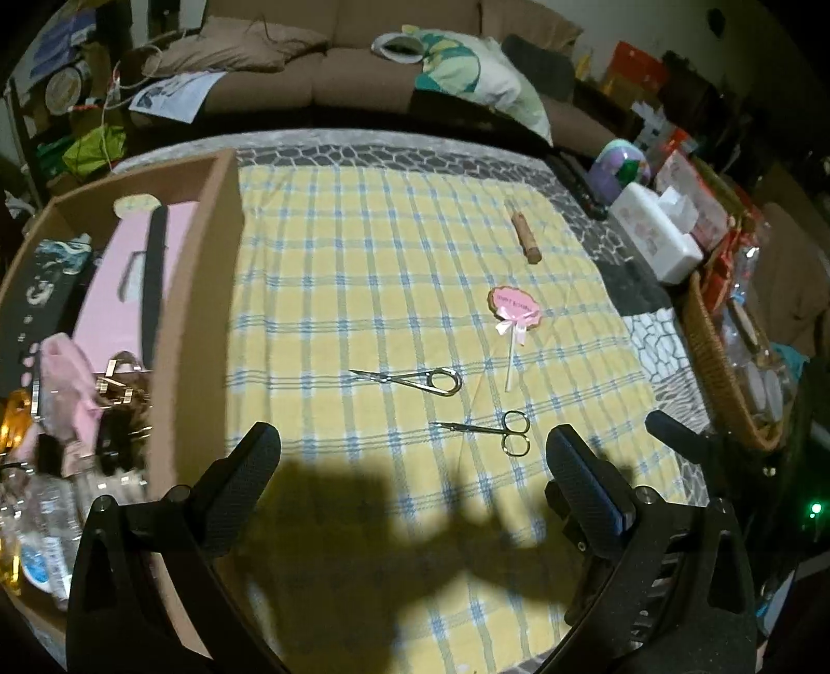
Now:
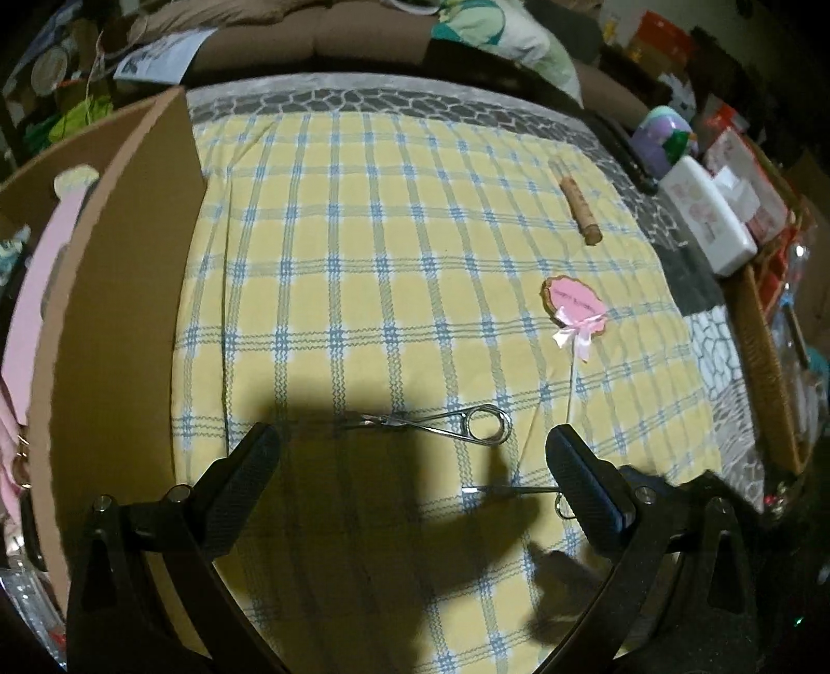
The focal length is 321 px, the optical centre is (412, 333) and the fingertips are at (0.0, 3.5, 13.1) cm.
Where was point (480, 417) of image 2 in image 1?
[440, 377]
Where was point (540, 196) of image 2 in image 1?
[493, 229]
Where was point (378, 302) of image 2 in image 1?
[371, 303]
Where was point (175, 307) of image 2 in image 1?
[228, 303]
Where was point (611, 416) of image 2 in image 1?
[547, 385]
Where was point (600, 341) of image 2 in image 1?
[535, 332]
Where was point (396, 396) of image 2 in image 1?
[382, 362]
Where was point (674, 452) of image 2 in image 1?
[612, 418]
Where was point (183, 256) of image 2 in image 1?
[231, 270]
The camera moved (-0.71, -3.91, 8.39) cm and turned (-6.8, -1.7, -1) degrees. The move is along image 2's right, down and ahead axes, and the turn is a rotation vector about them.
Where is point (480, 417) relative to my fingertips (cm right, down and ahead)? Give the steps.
In image 1: (440, 377)
Lens distortion: small
Without the rotation = (440, 377) rotated by (6.8, 1.7, 1) degrees = (449, 339)
Parallax in y = 339 − 417 = -78 px
Pixels from centre = 339 − 333 = 6 px
Depth = (focal length × move down − pixels from centre × move ahead) / parallax = (321 × (-3.91) − 6 × 8.39) / (-78) = (-1255.11 − 50.34) / (-78) = -1305.45 / (-78) = 16.7 cm
Right of the camera ≈ 3.7 cm
Down from the camera ≈ 4.5 cm
Offset = (right, down, depth) − fingertips = (3.7, 4.5, 16.7) − (0.0, 3.5, 13.1) = (3.7, 1.0, 3.6) cm
Would the fingertips close on that exact spot? no
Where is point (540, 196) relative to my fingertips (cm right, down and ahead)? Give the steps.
In image 1: (493, 229)
Lens distortion: too large to triangulate
Depth ≈ 25.8 cm
Right of the camera ≈ 11.8 cm
Down from the camera ≈ -12.6 cm
Offset = (right, down, depth) − fingertips = (11.8, -12.6, 25.8) − (0.0, 3.5, 13.1) = (11.8, -16.1, 12.7) cm
Would the fingertips close on that exact spot? no
